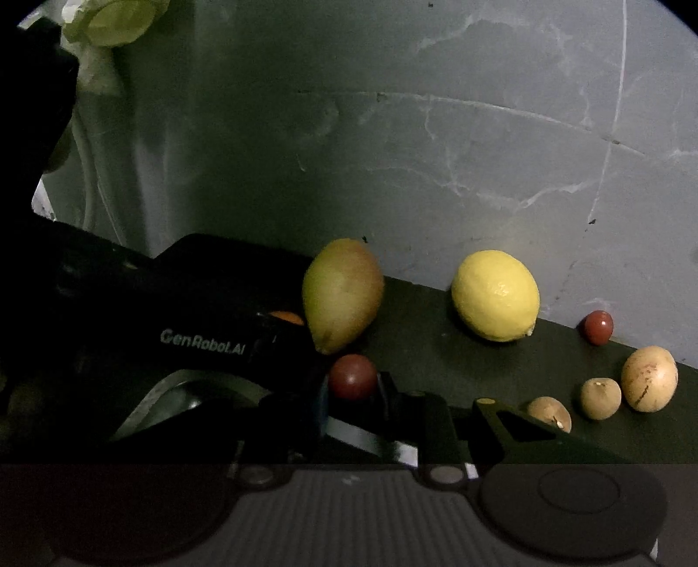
estimated depth of the green-yellow mango at <343, 295> (cm): 18.5
the dark mat at <428, 340> camera range (cm): 20.7
the surface at <480, 328> camera range (cm): 18.9
the lemon at <495, 295> z distance from camera (cm): 17.8
